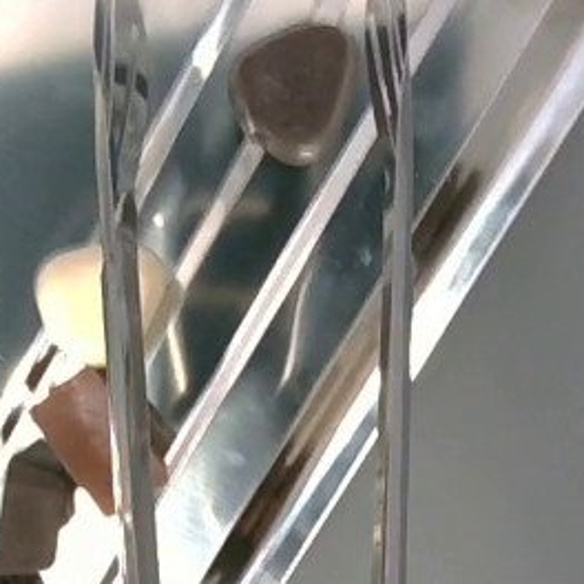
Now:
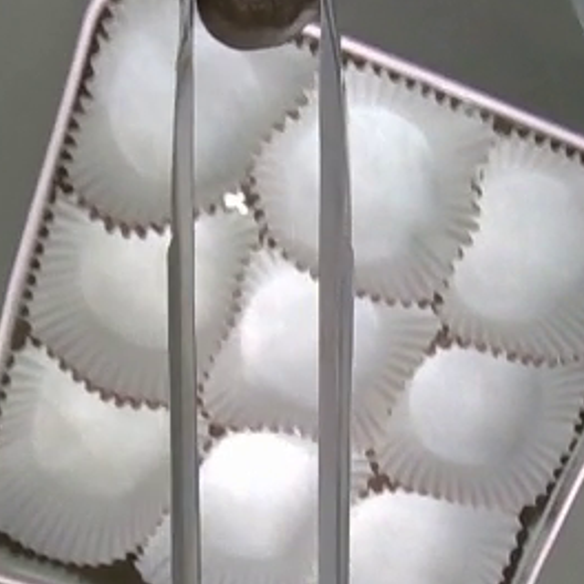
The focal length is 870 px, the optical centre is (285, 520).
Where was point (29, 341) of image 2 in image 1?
out of view
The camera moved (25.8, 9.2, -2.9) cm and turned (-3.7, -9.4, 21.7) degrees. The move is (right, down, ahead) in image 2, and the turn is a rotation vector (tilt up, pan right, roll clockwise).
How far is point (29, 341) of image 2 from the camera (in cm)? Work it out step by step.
Match in image 1: out of view, so can't triangulate
Depth by eye ≈ 26.9 cm
